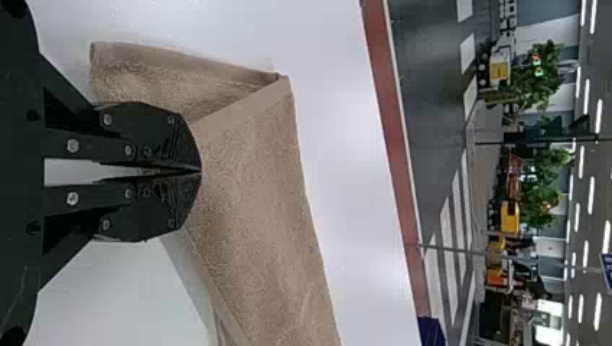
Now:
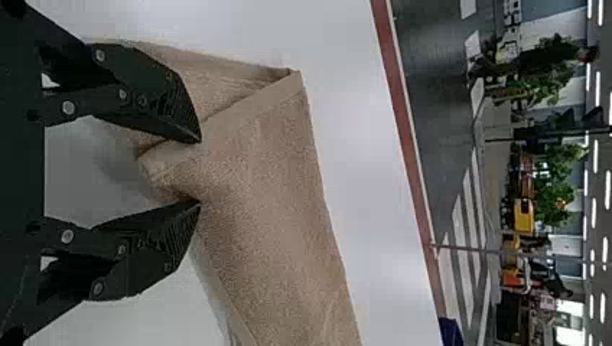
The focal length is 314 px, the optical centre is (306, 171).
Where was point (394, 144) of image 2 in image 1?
[380, 159]
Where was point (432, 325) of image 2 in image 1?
[410, 323]
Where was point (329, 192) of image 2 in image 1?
[318, 205]
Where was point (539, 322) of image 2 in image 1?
[519, 321]
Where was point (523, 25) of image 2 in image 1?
[518, 29]
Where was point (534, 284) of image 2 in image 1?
[517, 285]
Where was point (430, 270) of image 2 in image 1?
[413, 270]
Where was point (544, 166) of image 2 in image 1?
[532, 170]
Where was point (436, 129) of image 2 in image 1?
[428, 131]
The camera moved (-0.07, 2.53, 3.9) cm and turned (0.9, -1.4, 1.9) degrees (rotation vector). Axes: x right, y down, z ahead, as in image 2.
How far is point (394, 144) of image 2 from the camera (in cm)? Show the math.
Same point in image 1: (380, 159)
Lens distortion: small
Without the rotation = (380, 159) rotated by (-0.9, 1.4, -1.9) degrees = (388, 161)
Parallax in y = 161 − 144 = 17 px
Pixels from centre = 161 − 171 = -10 px
Depth = (focal length × move down − pixels from centre × move ahead) ÷ parallax = (314 × 2.53 − (-10) × 3.9) ÷ 17 = (794.42 − (-39)) ÷ 17 = 833.42 ÷ 17 = 49.0 cm
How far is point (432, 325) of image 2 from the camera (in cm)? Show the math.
Same point in image 1: (410, 323)
Lens distortion: small
Without the rotation = (410, 323) rotated by (-0.9, 1.4, -1.9) degrees = (425, 327)
Parallax in x = 425 − 432 = -7 px, too small to triangulate
Estimated depth ≈ 62.1 cm
